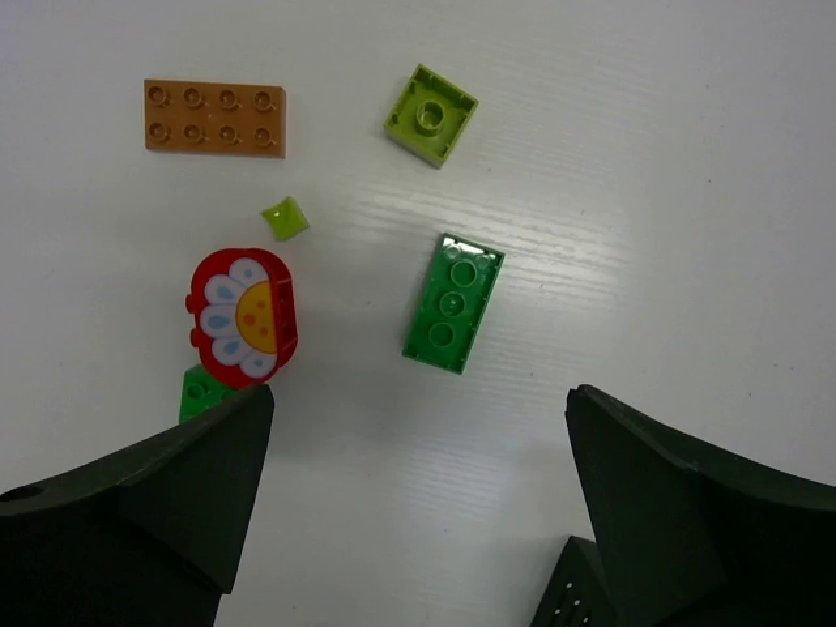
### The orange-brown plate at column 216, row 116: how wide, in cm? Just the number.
3.2

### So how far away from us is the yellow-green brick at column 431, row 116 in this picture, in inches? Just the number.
9.4

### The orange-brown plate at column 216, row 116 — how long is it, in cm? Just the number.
6.6

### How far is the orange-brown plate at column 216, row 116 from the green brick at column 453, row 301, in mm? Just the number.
142

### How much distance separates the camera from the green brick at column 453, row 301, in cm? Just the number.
25.8

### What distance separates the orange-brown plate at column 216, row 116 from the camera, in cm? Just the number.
23.8

